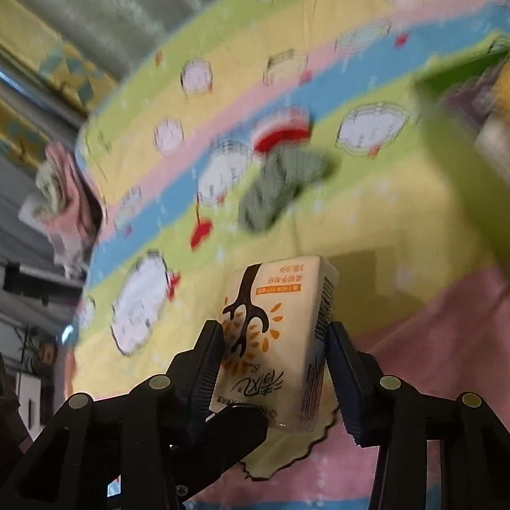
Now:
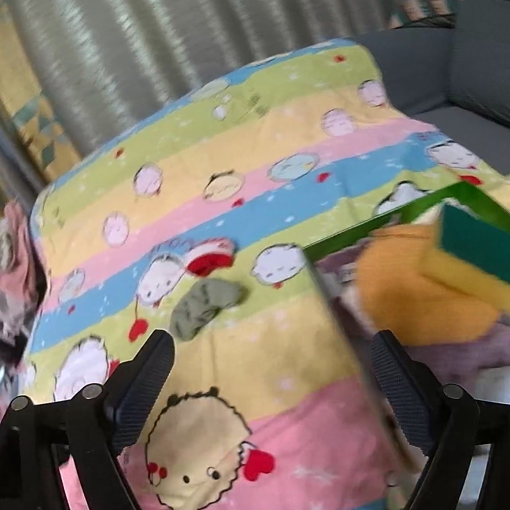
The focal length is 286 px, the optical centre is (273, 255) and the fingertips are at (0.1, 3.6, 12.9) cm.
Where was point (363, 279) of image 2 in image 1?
[509, 106]
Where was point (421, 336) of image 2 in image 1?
out of view
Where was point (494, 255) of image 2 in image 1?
out of view
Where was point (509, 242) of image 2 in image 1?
out of view
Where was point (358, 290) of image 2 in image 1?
[505, 123]
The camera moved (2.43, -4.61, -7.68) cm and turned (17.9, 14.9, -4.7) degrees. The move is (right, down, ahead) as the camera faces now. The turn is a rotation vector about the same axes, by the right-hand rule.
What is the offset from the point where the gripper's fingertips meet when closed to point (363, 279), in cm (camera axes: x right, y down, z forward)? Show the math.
Same point in image 1: (509, 106)
Lens distortion: too large to triangulate
Depth by eye ≈ 20.3 cm
Right of the camera ≈ 6.6 cm
Down from the camera ≈ 1.7 cm
From the fingertips = (right, down, depth) - fingertips = (6.6, 1.7, 20.3) - (0.1, 3.6, 12.9) = (6.5, -1.9, 7.4) cm
If I closed now, would that point be between the fingertips? no
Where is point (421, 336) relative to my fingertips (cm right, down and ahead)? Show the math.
Same point in image 1: out of view, so can't triangulate
Depth by eye ≈ 16.9 cm
Right of the camera ≈ 10.1 cm
Down from the camera ≈ 5.5 cm
From the fingertips = (right, down, depth) - fingertips = (10.1, 5.5, 16.9) - (0.1, 3.6, 12.9) = (10.0, 1.9, 4.0) cm
If I closed now, would that point be between the fingertips? no
